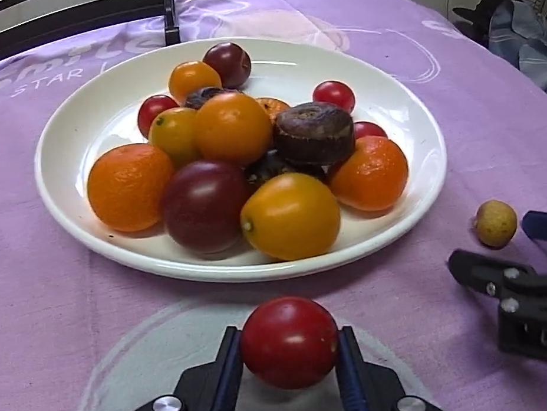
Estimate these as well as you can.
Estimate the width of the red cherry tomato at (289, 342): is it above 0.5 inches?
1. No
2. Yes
2

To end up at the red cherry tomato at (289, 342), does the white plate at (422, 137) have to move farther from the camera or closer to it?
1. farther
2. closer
2

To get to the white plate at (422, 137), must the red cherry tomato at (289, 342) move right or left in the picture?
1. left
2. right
2

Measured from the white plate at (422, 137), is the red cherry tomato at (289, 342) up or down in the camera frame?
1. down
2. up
1

